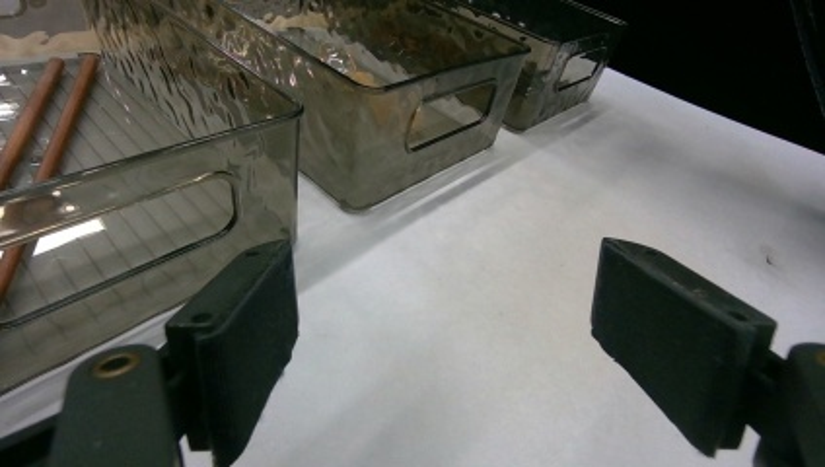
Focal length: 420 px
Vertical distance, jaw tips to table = 0.082 m
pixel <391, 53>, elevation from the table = 0.026 m
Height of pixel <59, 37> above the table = 0.017 m
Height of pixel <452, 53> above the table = 0.051 m
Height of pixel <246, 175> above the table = 0.057 m
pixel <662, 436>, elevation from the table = 0.000 m
